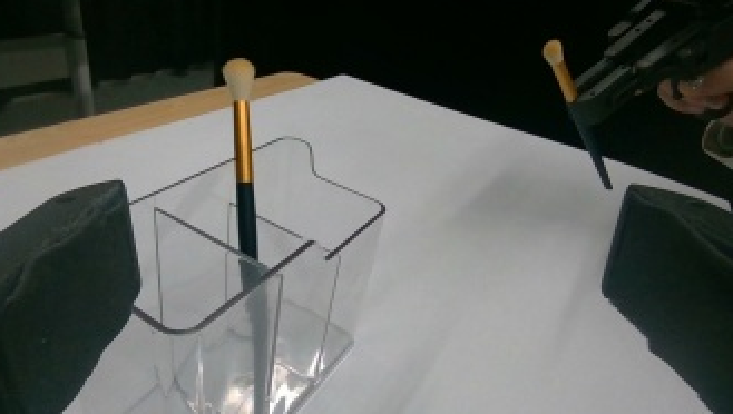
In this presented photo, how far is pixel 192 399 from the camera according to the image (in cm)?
13.5

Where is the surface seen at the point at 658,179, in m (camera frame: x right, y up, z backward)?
(0.338, 0.032, -0.582)

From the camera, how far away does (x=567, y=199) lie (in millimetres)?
484

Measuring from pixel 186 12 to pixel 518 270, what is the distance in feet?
8.86

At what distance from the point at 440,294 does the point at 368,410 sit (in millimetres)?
107

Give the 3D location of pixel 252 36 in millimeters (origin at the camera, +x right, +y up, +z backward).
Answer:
(-360, 537, -1517)

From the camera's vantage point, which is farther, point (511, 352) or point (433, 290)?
point (433, 290)

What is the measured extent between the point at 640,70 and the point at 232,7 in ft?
4.76

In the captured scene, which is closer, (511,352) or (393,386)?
(393,386)

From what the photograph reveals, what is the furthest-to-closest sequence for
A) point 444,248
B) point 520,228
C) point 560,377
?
point 520,228 > point 444,248 > point 560,377

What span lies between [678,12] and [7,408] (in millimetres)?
410

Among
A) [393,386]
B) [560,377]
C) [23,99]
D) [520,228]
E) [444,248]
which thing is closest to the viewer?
[393,386]

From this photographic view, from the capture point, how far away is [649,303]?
79 millimetres

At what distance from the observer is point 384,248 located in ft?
1.16

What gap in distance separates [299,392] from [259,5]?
4.798 feet

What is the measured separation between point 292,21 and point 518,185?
3.601 ft

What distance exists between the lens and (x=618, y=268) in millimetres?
84

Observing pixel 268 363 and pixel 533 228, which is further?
pixel 533 228

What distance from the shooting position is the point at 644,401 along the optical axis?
267mm

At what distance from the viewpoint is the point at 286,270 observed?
6.02 inches

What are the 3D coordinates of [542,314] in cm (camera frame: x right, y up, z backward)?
(11.3, -7.0, -31.8)

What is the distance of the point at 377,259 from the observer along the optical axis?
1.118 feet

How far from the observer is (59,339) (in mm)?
67
